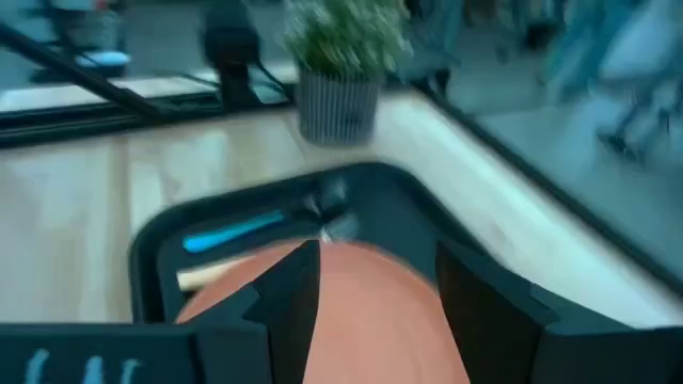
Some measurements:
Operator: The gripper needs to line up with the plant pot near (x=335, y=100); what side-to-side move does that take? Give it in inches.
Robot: Left: 0.9 in.
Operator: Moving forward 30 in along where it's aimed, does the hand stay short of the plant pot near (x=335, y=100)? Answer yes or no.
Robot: No.
